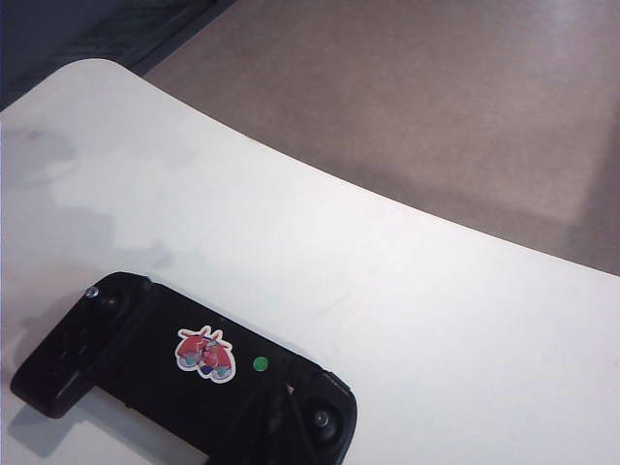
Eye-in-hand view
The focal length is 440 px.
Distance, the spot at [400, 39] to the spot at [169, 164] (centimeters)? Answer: Roughly 159.2 cm.
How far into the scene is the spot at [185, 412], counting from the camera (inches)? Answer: Roughly 11.1 in from the viewpoint.
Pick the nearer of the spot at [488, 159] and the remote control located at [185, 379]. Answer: The remote control located at [185, 379], I think.
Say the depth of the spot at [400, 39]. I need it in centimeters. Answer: 177.5 cm from the camera.
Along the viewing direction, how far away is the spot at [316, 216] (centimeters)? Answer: It's roughly 39.9 cm from the lens.
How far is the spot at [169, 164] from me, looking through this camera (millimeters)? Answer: 433 mm from the camera.
